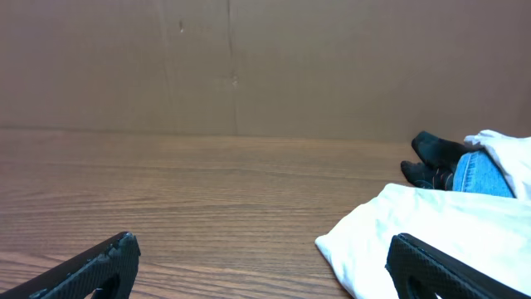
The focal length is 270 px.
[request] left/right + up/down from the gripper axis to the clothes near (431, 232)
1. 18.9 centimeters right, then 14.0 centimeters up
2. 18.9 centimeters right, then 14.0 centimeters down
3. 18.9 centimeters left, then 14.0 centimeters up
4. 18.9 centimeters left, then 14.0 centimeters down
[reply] 2
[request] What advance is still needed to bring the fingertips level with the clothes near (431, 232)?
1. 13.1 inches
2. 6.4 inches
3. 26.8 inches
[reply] 2
